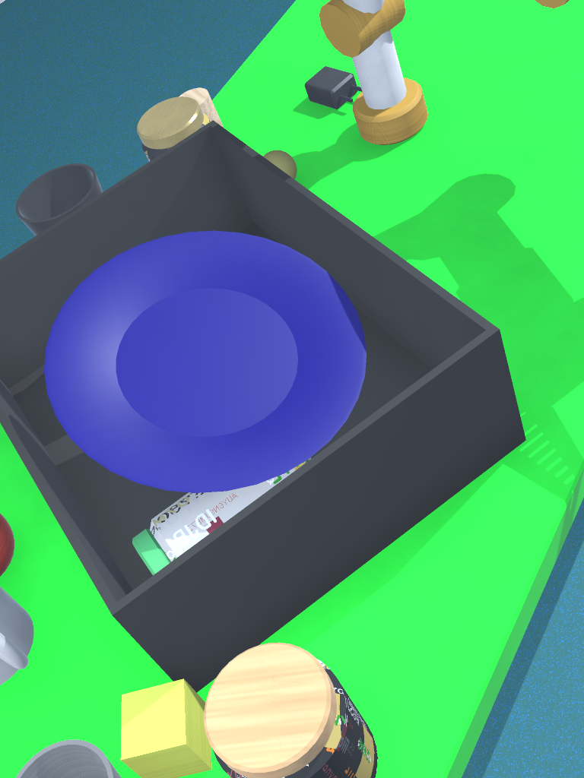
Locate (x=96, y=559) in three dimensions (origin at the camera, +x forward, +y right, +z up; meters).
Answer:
(0.659, -0.128, -0.112)

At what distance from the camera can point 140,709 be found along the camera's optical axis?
0.64 meters

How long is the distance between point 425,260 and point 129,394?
0.31 metres

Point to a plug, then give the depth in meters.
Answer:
[331, 87], 1.068 meters

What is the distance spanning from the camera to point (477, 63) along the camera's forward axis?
105.6cm

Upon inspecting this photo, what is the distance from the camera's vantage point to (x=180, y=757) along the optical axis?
0.62m

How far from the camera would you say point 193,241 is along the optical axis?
788 mm

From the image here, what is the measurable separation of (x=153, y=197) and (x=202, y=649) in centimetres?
44.0

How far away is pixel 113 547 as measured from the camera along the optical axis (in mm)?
782

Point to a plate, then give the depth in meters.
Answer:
(205, 362), 0.736 meters

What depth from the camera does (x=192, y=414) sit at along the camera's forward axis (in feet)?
2.33

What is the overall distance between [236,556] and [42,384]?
15.15 inches

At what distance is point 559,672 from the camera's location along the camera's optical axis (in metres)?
1.32

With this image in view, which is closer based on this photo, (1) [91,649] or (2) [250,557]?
(2) [250,557]

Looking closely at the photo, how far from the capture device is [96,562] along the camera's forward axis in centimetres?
64.6

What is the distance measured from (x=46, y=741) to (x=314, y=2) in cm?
93.8

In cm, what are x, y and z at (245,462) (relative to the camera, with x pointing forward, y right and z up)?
(68.0, -3.1, -5.0)

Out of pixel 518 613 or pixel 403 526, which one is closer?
pixel 518 613
